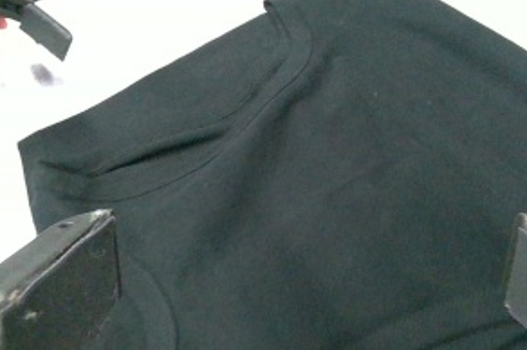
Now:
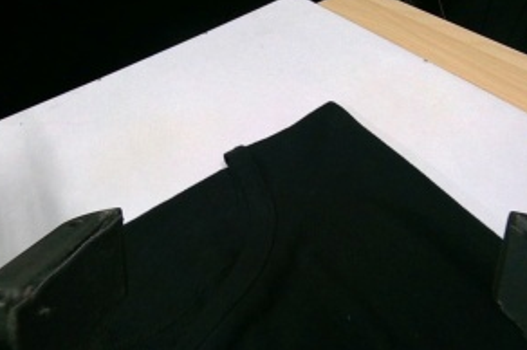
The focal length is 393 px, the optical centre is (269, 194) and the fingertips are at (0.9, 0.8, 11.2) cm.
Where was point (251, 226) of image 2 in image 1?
[292, 48]
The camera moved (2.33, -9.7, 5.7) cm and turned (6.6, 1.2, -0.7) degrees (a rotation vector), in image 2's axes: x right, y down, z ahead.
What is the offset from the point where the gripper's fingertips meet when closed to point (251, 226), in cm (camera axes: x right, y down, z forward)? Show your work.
Match in image 1: (292, 48)
Lens distortion: small
With the camera's turn undone = (292, 48) rotated by (-6.6, -1.2, 0.7) degrees = (285, 98)
Shift in y = 98 - 226 = -128 px
Pixels from centre = 98 - 194 = -96 px
Depth = (focal length * move down - pixels from centre * move ahead) / shift = (393 * (-9.7) - (-96) * 5.7) / (-128) = (-3812.1 - (-547.2)) / (-128) = -3264.9 / (-128) = 25.5 cm
Right of the camera = (x - centre x) * depth / focal length = (251 - 269) * 25.5 / 393 = -1.2 cm
Down from the camera = (y - centre y) * depth / focal length = (226 - 194) * 25.5 / 393 = 2.1 cm
From the fingertips = (right, down, depth) - fingertips = (-1.2, 2.1, 25.5) - (0.9, 0.8, 11.2) = (-2.1, 1.3, 14.3) cm
Between the fingers? no
